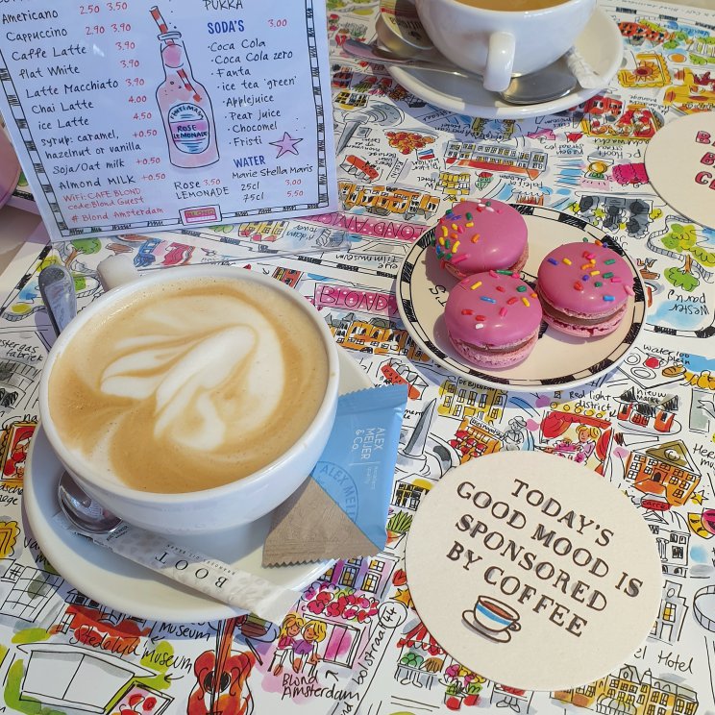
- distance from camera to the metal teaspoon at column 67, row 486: 44.1cm
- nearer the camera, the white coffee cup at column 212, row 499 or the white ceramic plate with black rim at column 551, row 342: the white coffee cup
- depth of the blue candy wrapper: 43.5cm
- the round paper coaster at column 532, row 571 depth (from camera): 44.0cm
